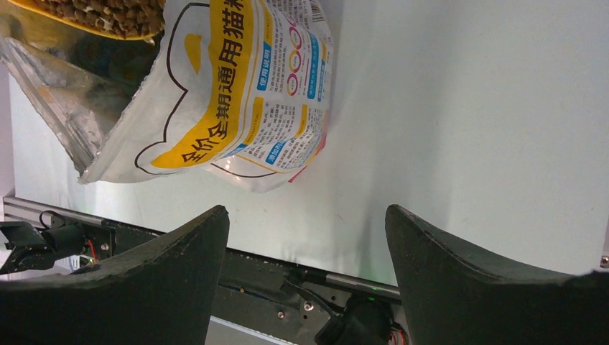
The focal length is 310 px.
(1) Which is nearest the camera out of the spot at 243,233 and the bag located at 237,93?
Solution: the bag located at 237,93
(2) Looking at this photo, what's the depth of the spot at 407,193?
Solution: 39.0 cm
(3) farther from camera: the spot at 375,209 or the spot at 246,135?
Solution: the spot at 375,209
